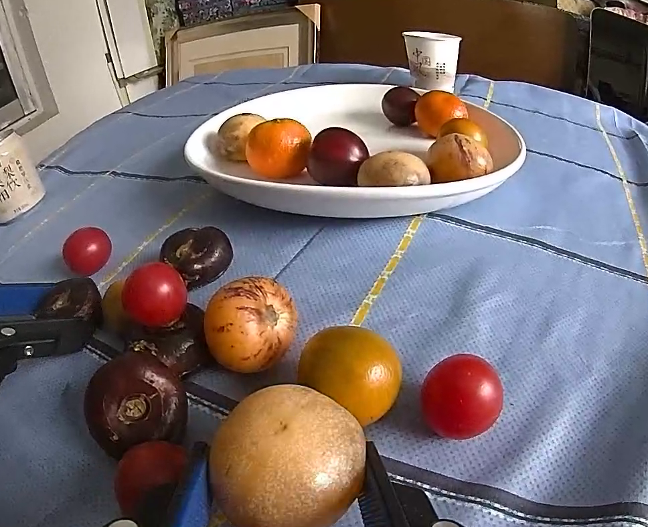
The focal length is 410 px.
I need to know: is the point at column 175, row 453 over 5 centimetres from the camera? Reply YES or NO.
YES.
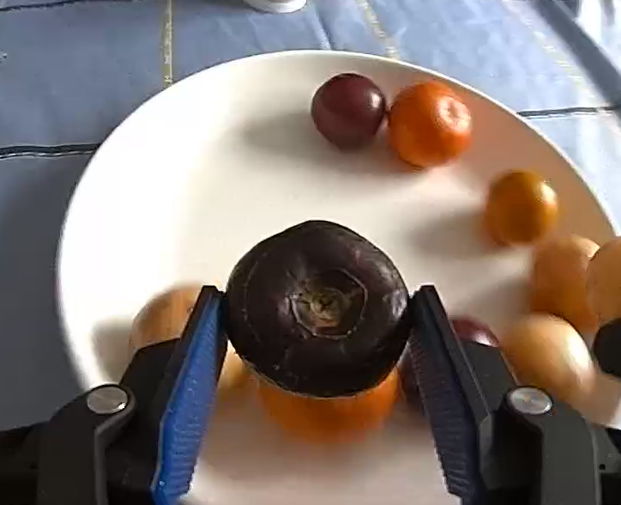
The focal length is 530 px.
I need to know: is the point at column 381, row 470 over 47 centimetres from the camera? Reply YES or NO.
NO.
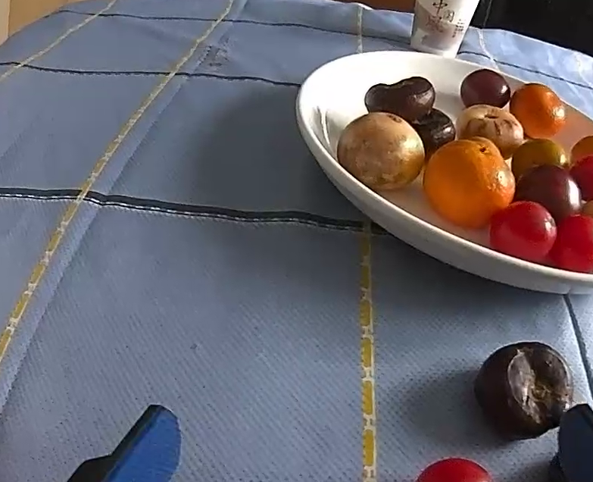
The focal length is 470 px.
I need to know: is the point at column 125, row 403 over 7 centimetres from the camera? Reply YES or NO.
YES.
